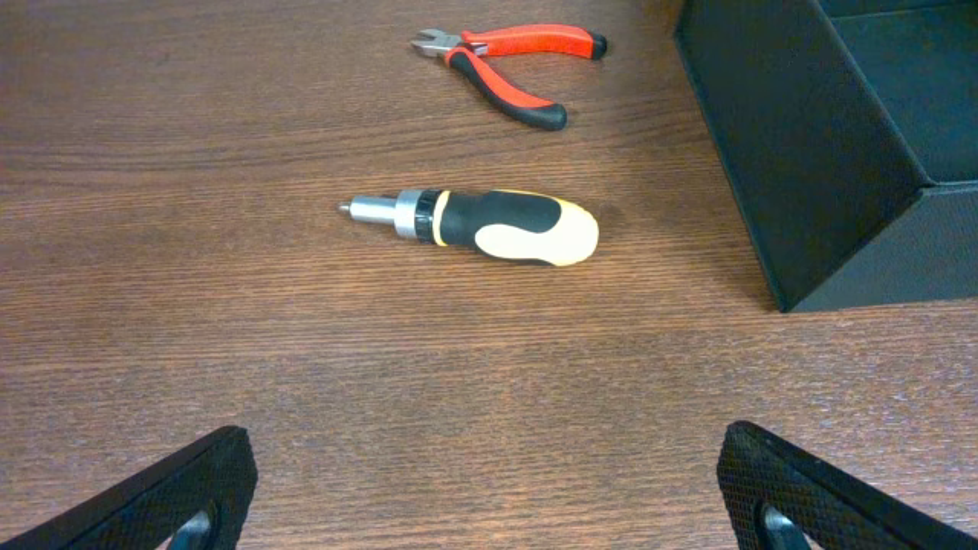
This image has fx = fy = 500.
**To get my fingers lined up with the pliers, which way and how far do I move sideways?**
right 0.021m

**Aligning with the screwdriver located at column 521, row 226. Lateral correction? Vertical correction?**
right 0.013m, up 0.003m

**Does the robot need to move its hand up or down, as its camera sees things, to point at the pliers?**
up

**Still short of the screwdriver after the jaws advance 0.05m straight ahead?**
yes

